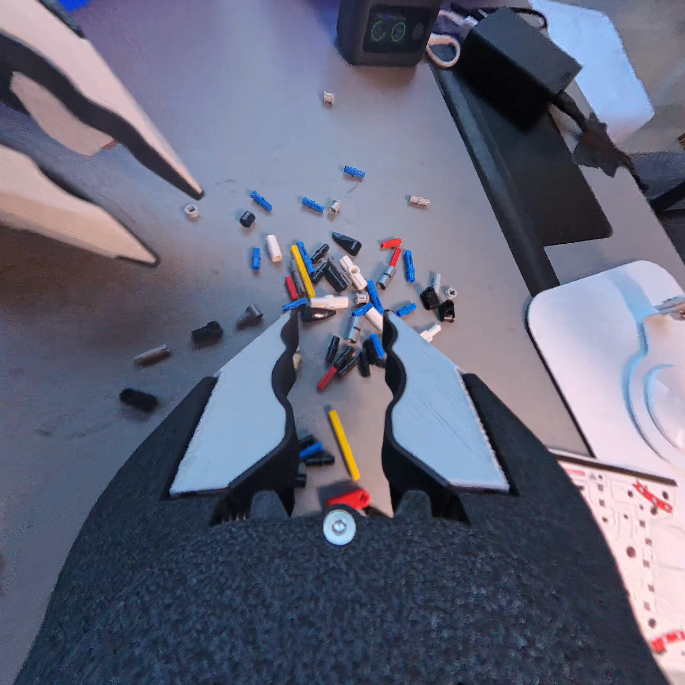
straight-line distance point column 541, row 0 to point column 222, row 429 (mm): 1408
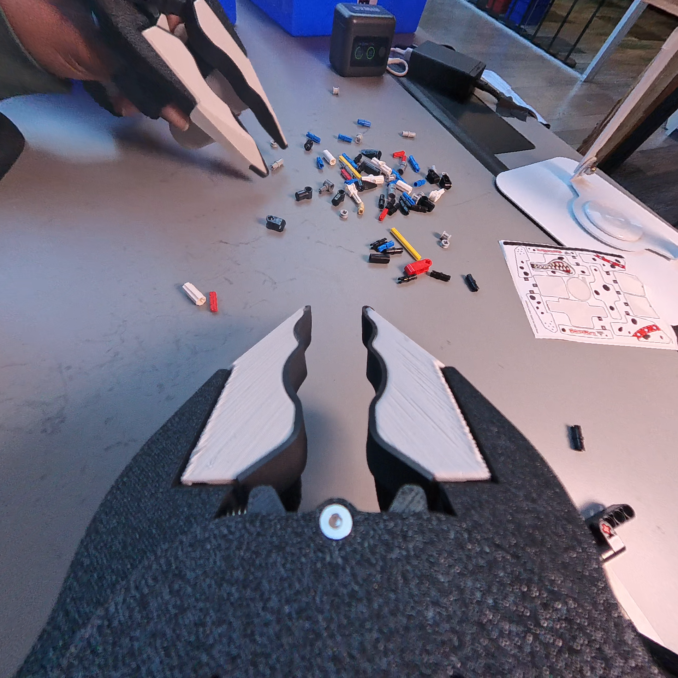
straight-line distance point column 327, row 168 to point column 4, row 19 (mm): 225
